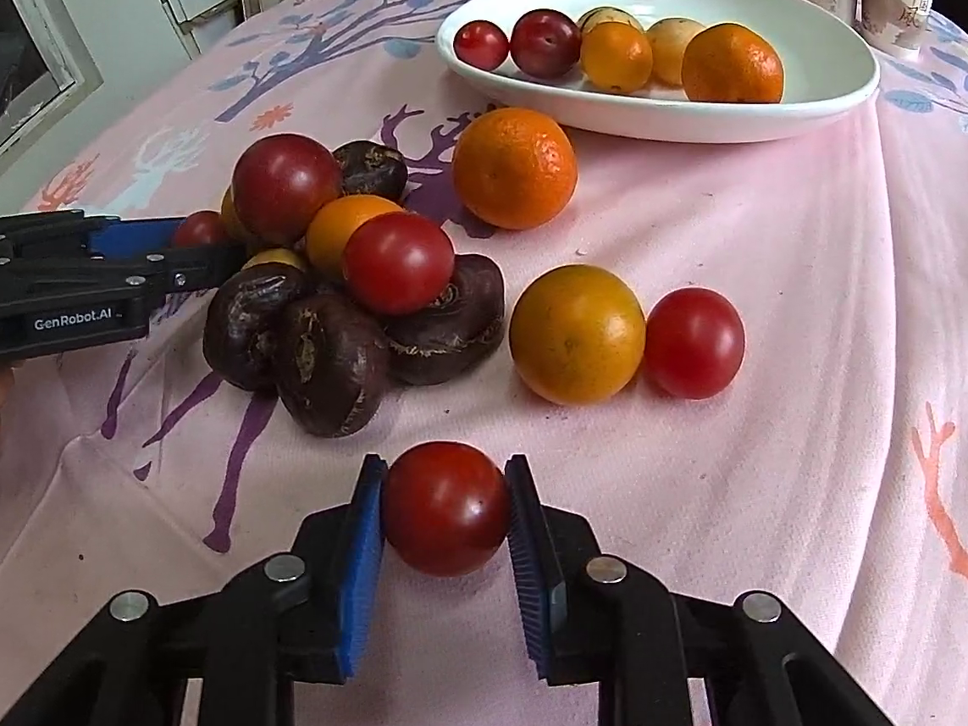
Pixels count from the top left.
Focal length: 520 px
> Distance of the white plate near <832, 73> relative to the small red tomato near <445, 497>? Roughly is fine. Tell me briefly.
approx 30 centimeters
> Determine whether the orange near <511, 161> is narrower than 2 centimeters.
No.
